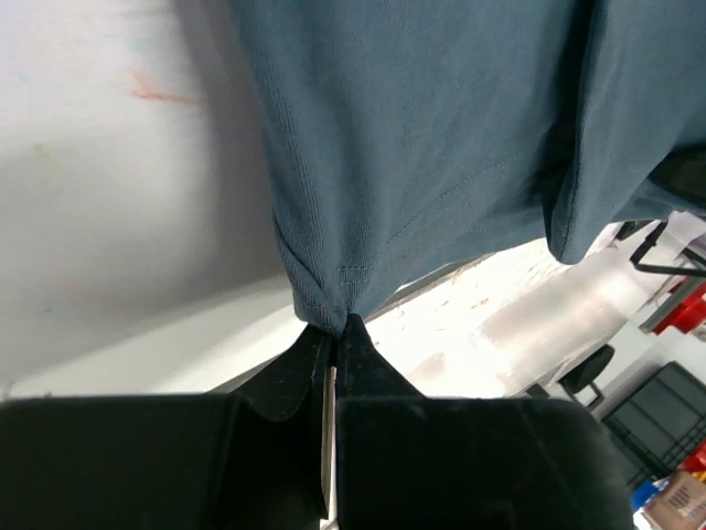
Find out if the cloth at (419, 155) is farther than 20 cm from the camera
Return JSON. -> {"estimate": false}
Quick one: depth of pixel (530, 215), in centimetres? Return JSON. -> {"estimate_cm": 21.0}
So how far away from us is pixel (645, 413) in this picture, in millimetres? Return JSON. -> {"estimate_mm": 2268}
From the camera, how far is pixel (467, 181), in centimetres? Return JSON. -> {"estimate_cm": 17.3}
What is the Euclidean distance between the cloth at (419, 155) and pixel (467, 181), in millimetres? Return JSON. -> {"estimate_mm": 37}
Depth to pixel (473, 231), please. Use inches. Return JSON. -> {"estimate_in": 7.9}
